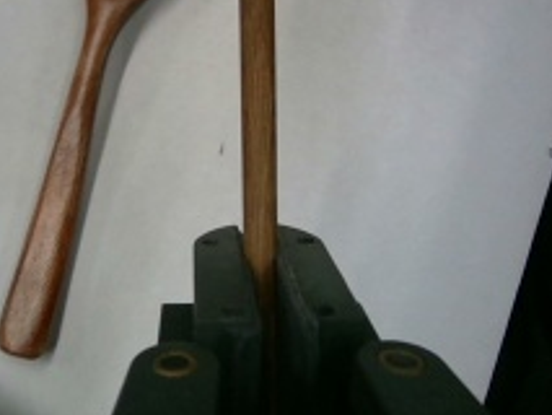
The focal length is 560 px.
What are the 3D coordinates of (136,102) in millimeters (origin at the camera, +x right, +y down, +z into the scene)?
(-46, -35, 183)

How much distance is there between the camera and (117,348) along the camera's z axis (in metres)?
0.170

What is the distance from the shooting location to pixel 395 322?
180mm

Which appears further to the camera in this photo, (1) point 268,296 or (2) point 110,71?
(2) point 110,71

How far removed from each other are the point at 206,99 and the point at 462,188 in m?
0.088

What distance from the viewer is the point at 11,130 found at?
17.8 centimetres

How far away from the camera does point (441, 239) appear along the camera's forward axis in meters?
0.186

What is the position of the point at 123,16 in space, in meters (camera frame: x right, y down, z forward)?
(-0.049, -0.061, 0.178)

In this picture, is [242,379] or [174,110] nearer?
[242,379]

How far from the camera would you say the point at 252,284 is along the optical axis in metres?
0.089

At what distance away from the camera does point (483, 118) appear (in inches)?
7.62

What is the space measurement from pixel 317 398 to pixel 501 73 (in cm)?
15.5

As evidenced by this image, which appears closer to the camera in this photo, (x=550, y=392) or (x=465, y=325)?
(x=465, y=325)

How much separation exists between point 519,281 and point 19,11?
0.186 meters

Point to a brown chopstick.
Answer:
[255,79]

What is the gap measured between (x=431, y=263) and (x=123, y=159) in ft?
0.341

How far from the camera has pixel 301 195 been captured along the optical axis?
184 millimetres

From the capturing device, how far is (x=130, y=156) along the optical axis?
0.180 meters
